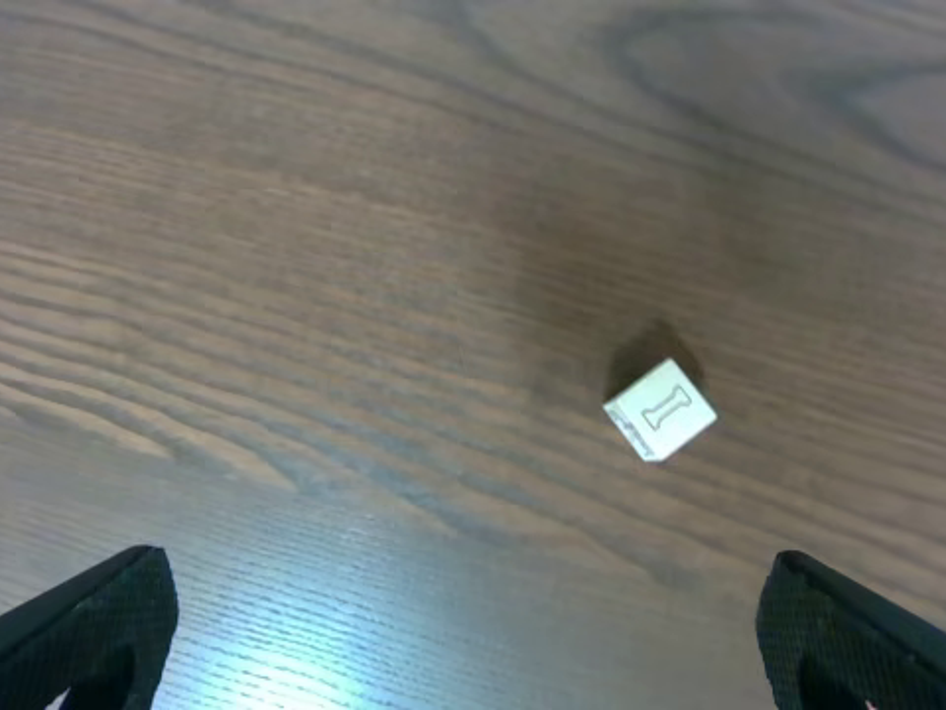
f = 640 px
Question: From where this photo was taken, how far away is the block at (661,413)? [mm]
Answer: 258 mm

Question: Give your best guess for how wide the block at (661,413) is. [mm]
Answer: 34 mm

